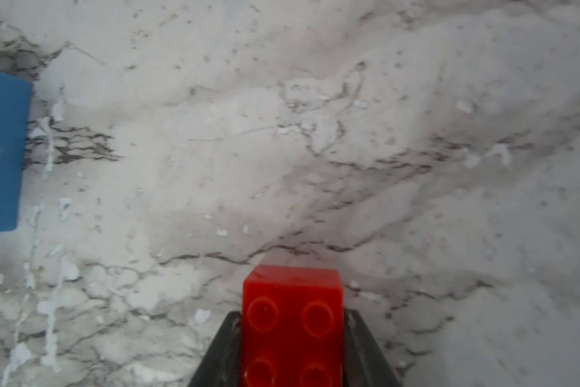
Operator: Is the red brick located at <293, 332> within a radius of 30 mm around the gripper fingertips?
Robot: yes
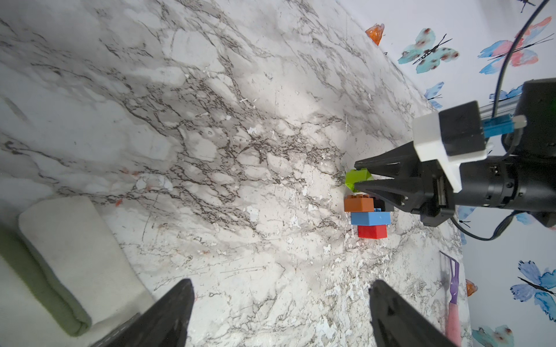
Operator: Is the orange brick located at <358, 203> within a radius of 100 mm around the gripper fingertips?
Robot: no
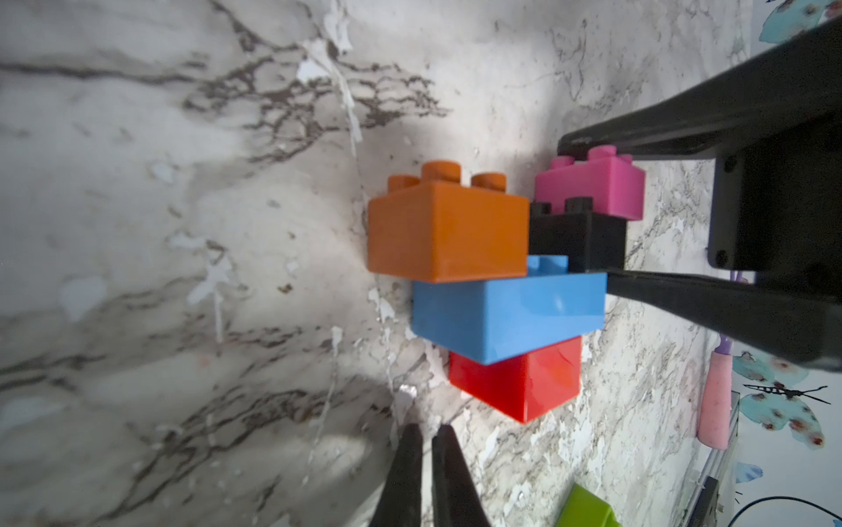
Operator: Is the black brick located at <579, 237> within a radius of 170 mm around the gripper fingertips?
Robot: yes
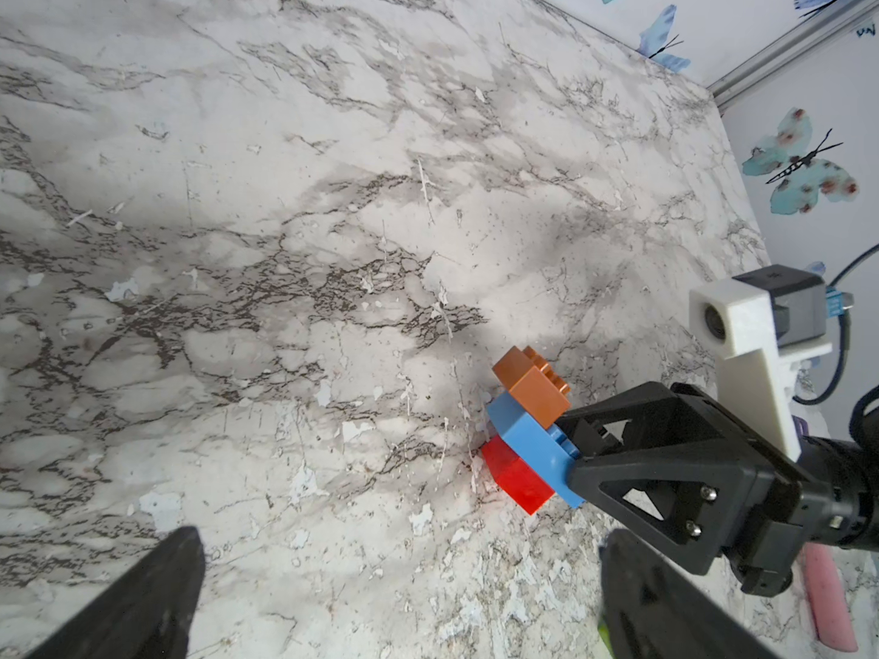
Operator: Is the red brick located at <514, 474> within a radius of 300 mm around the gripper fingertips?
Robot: yes
